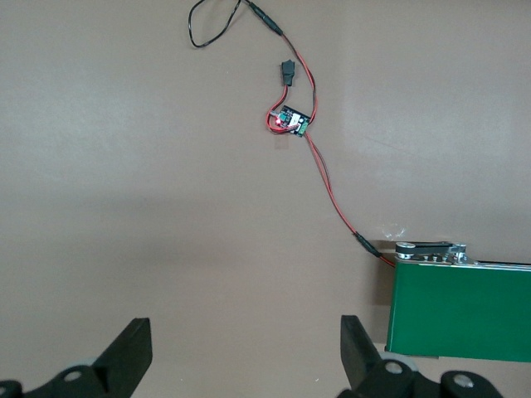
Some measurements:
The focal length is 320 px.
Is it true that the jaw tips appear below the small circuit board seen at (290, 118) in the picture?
Yes.
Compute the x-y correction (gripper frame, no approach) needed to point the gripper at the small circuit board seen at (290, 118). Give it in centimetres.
4.6 cm right, then 16.7 cm up.
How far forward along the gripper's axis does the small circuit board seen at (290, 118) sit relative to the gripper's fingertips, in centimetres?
~37.3 cm.
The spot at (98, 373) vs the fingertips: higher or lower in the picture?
Lower.
